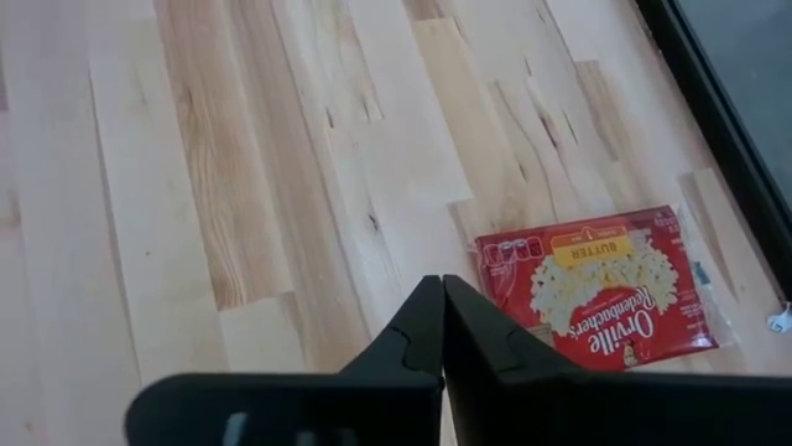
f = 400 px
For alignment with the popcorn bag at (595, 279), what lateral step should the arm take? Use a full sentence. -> Measured sideways from the fingers, the position of the popcorn bag at (595, 279) is 12.1 cm right.
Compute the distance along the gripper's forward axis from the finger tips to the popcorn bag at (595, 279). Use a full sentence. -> Projected onto the approach axis, the distance from the fingertips to the popcorn bag at (595, 279) comes to 14.6 cm.
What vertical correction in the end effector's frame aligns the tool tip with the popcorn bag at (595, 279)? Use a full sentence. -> The TCP, moving up or down in the gripper frame to center on the popcorn bag at (595, 279), needs to go 7.5 cm down.
